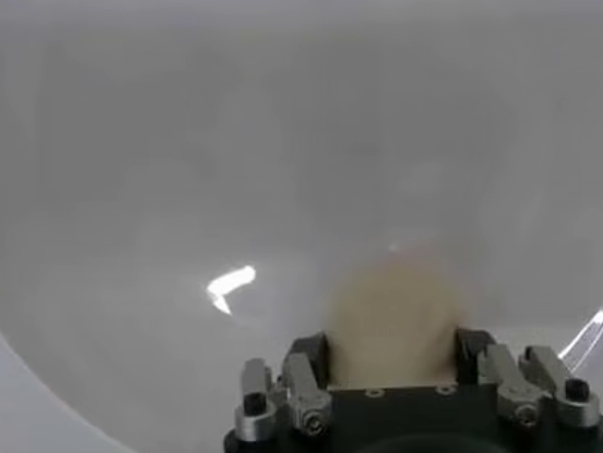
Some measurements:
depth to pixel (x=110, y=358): 22.1 cm
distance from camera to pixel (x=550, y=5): 21.8 cm
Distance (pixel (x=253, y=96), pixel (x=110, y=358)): 12.8 cm
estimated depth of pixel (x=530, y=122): 22.2 cm
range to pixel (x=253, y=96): 21.8 cm
